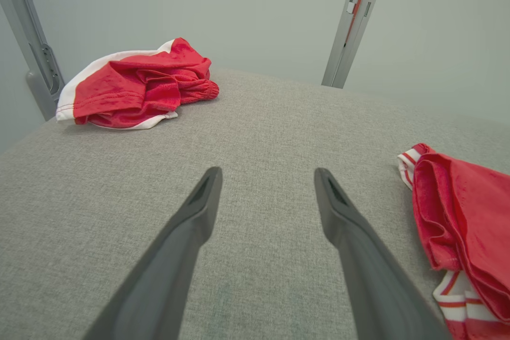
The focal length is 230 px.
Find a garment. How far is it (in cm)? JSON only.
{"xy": [127, 91], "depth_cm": 24.3}
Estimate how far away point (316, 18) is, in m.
0.634
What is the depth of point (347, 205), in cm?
8.2
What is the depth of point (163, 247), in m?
0.065
